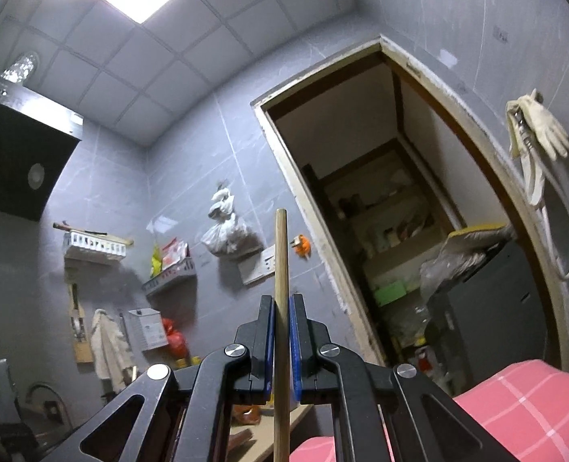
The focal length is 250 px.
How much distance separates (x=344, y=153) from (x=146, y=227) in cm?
170.4

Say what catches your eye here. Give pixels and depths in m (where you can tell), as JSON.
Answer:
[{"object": "darker chopstick", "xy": [281, 258]}, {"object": "doorway", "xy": [401, 210], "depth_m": 1.951}]

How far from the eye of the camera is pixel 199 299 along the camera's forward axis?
0.954m

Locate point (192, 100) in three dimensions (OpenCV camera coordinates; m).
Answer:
(-0.543, -0.791, 1.276)

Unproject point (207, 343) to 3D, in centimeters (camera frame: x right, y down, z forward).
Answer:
(-30.8, 45.1, 89.3)

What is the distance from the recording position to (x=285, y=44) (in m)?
1.111

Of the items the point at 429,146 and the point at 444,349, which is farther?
the point at 429,146

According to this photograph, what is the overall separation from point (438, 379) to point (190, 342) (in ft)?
5.013

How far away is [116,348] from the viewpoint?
0.649 m

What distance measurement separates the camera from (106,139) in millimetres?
1104

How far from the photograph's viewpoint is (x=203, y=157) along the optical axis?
1.136m

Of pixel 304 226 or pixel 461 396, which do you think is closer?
pixel 461 396

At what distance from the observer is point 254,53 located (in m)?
1.137

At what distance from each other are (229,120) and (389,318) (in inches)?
69.73

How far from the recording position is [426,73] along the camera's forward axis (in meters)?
0.752

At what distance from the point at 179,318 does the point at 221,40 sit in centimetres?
139.7

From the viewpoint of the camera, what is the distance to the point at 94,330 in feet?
2.066

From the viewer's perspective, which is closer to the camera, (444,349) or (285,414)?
(285,414)
